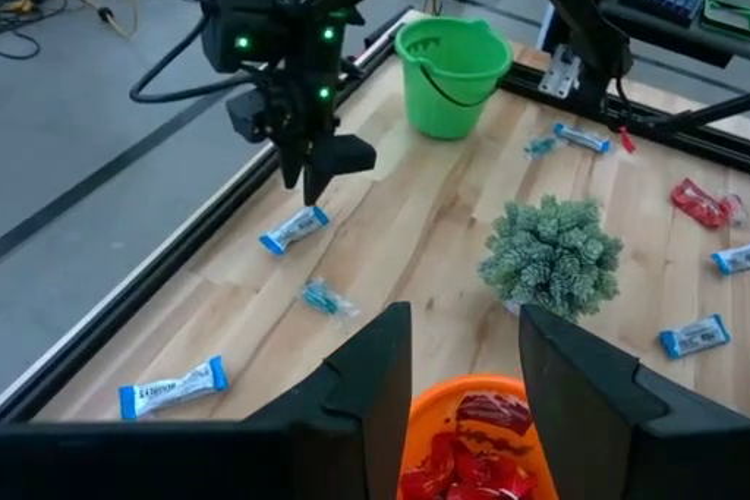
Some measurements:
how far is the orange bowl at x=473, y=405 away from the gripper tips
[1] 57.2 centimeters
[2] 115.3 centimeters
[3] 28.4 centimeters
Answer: [3] 28.4 centimeters
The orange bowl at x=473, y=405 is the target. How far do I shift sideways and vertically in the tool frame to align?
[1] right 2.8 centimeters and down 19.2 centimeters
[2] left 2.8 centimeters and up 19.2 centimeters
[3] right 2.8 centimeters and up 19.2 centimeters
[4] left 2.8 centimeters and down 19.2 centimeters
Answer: [1] right 2.8 centimeters and down 19.2 centimeters
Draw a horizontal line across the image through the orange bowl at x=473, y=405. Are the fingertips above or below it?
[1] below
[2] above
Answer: [2] above
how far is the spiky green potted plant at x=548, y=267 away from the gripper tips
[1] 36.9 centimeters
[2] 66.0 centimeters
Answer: [1] 36.9 centimeters
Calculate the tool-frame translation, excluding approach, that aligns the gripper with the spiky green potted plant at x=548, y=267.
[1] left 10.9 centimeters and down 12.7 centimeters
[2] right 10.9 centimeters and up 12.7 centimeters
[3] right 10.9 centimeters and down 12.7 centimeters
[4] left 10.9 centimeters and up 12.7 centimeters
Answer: [3] right 10.9 centimeters and down 12.7 centimeters
